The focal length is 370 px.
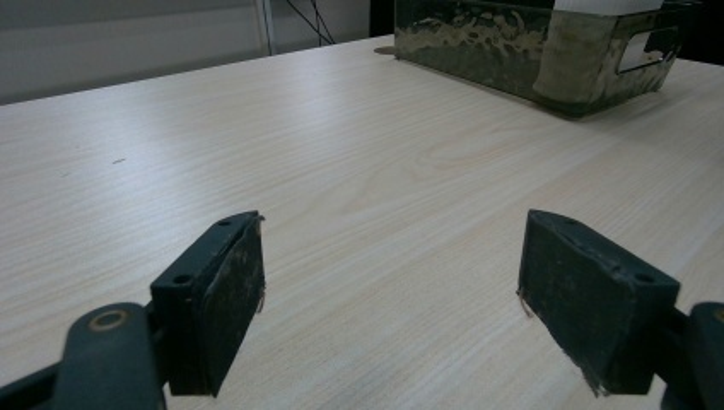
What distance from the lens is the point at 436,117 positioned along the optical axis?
0.35 meters

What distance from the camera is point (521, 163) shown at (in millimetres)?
273

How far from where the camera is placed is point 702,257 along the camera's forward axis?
0.19 metres

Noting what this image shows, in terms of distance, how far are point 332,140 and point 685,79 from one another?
0.44 metres

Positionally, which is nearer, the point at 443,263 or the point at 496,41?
the point at 443,263

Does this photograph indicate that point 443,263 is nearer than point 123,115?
Yes

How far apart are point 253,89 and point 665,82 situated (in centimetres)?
47.8

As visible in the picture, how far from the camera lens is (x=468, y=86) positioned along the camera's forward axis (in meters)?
0.42

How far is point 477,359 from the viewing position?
144 mm

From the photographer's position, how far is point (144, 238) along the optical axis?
0.676 ft

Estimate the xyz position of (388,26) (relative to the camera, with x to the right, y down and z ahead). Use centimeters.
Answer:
(10.4, -70.8, 146.3)

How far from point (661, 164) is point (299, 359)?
28.8 centimetres

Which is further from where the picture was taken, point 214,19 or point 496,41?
point 214,19

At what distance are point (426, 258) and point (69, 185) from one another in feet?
0.81

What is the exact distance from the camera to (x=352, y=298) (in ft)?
0.56

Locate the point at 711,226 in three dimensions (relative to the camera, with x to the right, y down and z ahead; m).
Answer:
(0.199, 0.012, 0.210)

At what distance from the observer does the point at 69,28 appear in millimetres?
1159

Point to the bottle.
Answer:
[607, 5]

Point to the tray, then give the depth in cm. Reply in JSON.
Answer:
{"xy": [531, 52], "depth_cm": 33.8}
